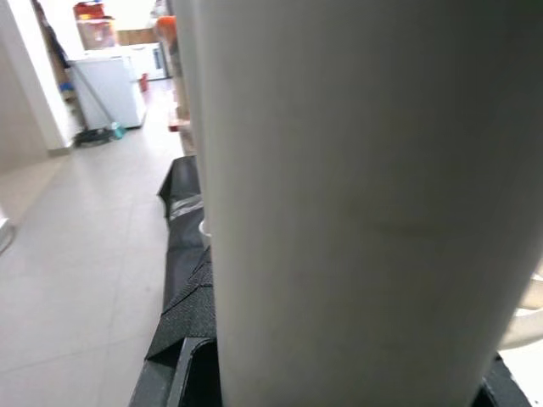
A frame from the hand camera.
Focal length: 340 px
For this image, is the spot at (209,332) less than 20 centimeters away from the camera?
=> Yes
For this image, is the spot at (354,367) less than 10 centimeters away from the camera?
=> Yes
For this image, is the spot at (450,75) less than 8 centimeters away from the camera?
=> Yes
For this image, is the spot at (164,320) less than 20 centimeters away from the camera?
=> Yes
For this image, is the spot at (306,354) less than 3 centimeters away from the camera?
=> No
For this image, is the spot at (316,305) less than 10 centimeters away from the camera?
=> Yes
